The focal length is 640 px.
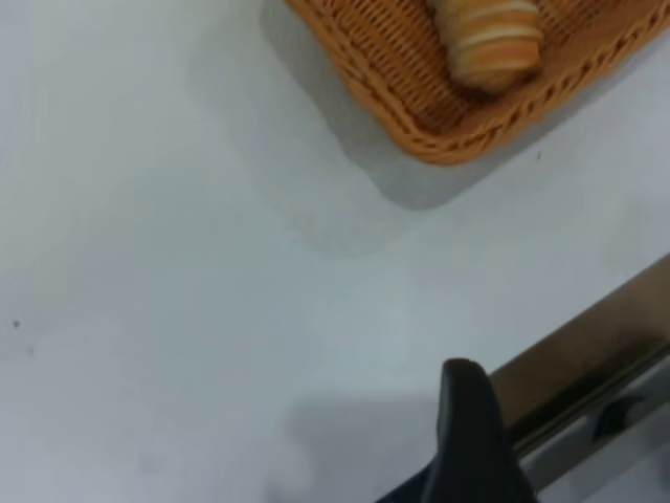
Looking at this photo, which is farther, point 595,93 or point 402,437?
point 595,93

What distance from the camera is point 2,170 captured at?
1.398ft

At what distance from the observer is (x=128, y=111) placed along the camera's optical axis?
439mm

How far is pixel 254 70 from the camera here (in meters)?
0.45

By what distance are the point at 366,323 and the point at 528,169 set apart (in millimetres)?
153

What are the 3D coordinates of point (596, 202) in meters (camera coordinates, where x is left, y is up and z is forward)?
(-0.169, 0.037, 0.431)

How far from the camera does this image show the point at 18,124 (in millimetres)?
433

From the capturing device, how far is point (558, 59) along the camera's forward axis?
39.9 centimetres

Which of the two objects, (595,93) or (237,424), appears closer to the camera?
(237,424)

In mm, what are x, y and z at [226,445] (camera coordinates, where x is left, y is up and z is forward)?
(70, -114, 392)

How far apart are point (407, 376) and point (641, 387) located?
663 mm

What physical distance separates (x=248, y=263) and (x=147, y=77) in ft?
0.49

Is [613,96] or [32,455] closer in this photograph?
[32,455]

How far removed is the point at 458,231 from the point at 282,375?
5.87 inches

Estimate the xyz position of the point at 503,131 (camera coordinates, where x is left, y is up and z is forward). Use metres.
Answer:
(-0.087, 0.069, 0.350)

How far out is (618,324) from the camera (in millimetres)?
1189

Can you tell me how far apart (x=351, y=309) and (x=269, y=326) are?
2.10 inches

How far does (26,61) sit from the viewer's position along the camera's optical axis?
444 millimetres

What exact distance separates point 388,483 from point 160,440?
14.1 centimetres

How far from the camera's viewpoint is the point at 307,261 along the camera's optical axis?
0.42 m

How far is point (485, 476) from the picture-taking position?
0.09m
